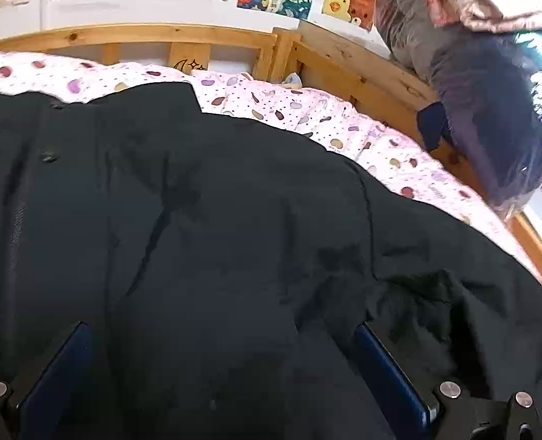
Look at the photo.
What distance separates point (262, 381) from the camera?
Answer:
14.6 cm
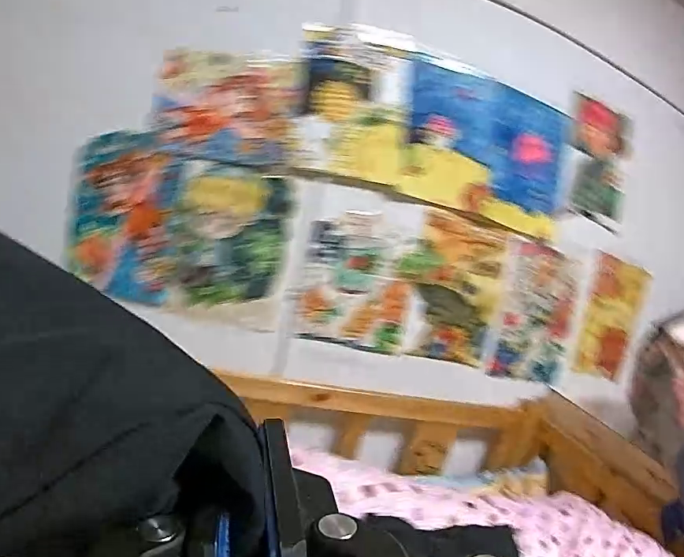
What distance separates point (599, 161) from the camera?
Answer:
122.5 cm
